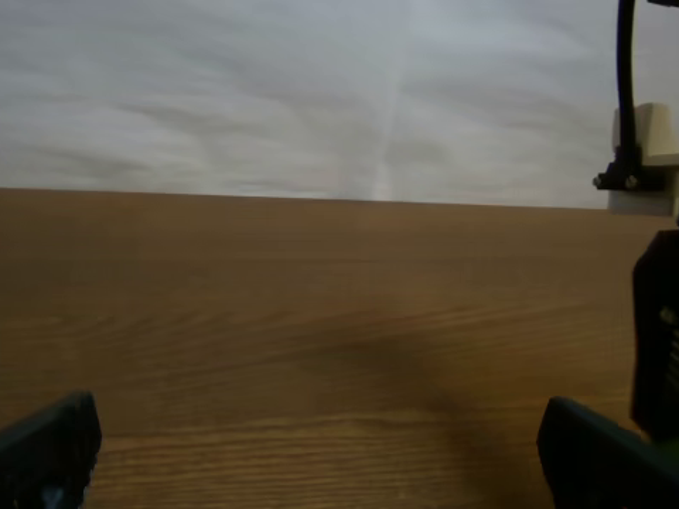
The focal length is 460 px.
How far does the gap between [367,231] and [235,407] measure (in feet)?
1.067

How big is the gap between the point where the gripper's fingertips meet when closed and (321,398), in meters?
0.248

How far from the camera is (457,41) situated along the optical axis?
59.3 cm

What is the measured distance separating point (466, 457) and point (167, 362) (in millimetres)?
224

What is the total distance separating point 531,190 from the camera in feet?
2.437

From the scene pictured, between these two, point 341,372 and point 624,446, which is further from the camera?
point 341,372

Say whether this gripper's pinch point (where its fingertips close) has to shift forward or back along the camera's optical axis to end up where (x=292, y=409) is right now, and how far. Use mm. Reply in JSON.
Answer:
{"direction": "forward", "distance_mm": 225}

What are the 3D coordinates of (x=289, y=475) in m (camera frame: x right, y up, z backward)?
(-0.031, -0.135, -0.277)

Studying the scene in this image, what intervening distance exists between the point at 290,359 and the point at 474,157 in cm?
46.0

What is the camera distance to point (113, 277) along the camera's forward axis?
1.379 ft

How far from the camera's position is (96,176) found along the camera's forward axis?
22.33 inches

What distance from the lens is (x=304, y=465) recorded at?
0.934 feet

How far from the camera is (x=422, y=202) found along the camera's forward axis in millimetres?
704

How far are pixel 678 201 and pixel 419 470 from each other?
0.209m

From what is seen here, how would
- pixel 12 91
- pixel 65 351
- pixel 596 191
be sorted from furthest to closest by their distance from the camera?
1. pixel 596 191
2. pixel 12 91
3. pixel 65 351

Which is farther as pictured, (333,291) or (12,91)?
(12,91)

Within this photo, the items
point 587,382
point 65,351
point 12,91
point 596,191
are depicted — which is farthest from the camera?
point 596,191

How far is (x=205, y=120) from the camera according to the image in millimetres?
567

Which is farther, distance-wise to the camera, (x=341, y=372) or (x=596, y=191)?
(x=596, y=191)

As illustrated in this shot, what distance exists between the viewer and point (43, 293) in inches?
15.10

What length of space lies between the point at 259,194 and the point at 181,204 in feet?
0.362

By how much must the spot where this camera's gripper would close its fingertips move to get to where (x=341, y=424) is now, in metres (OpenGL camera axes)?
(0.006, -0.082, -0.221)

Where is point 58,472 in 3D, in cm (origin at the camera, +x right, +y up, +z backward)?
(-5.4, -4.2, -8.4)

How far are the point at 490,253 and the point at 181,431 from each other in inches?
17.09

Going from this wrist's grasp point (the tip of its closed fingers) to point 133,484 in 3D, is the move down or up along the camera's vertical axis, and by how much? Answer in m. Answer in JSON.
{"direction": "down", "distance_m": 0.096}

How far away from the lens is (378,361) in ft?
1.250

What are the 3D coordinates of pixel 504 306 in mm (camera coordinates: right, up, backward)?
(171, -54, -486)
